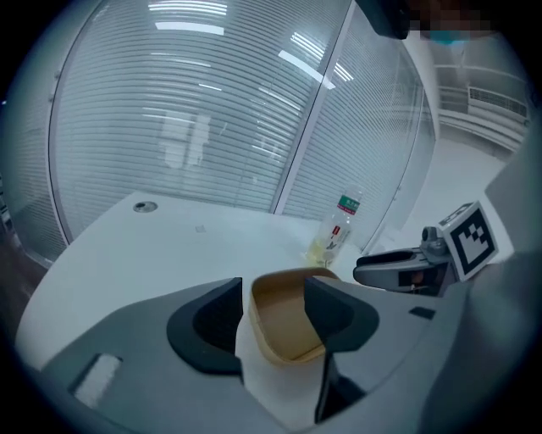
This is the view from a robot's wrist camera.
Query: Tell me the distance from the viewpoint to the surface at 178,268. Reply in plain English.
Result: The distance from the camera to the surface at 178,268 is 165 millimetres.
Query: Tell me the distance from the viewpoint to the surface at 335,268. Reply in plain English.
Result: The distance from the camera to the surface at 335,268 is 309 millimetres.
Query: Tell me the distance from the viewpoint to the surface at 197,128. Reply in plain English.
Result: The distance from the camera to the surface at 197,128 is 307 millimetres.
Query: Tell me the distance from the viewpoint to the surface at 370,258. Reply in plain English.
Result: The distance from the camera to the surface at 370,258 is 172 millimetres.
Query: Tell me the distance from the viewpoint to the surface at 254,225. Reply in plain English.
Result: The distance from the camera to the surface at 254,225 is 377 millimetres.
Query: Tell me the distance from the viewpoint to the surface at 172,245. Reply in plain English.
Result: The distance from the camera to the surface at 172,245 is 196 millimetres.
